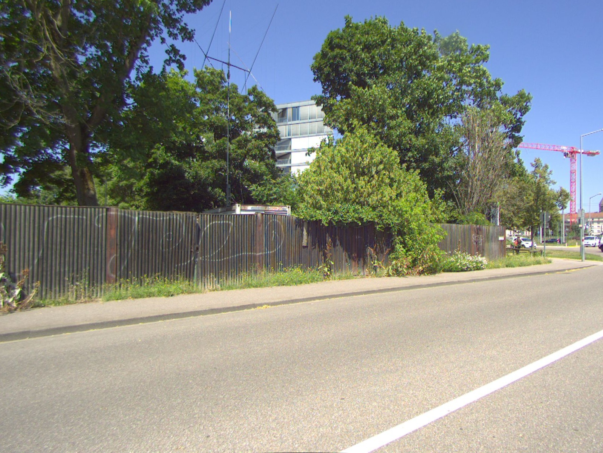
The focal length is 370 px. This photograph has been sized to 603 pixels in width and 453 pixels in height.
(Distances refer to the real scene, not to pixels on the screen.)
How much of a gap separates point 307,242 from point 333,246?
1170 mm

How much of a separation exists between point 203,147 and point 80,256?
66.6 feet

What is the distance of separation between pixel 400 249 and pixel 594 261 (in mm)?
15667

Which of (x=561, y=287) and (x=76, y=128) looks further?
(x=76, y=128)

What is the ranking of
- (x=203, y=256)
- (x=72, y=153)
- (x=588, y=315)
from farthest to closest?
(x=72, y=153) → (x=203, y=256) → (x=588, y=315)

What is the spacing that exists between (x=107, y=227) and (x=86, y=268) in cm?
100

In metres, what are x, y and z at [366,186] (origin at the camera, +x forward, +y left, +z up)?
(16.34, -2.85, 1.69)

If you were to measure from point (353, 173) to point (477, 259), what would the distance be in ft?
22.8

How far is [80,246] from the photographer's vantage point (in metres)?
8.40

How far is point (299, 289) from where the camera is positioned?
31.9ft

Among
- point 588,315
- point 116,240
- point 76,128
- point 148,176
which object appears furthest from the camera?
point 148,176

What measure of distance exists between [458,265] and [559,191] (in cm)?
2493

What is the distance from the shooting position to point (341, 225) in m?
13.1

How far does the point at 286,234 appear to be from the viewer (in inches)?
461

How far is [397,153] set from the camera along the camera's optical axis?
21.1 metres

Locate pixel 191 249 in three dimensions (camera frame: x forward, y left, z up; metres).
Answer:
(9.85, 2.91, -0.58)

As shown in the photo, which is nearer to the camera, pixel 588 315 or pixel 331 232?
pixel 588 315

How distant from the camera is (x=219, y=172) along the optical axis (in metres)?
29.0

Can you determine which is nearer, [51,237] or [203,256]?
[51,237]

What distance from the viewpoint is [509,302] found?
835 centimetres

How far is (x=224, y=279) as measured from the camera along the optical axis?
1026 cm

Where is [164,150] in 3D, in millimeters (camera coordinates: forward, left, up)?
(27365, 10048, 5376)

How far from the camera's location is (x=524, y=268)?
53.3 ft
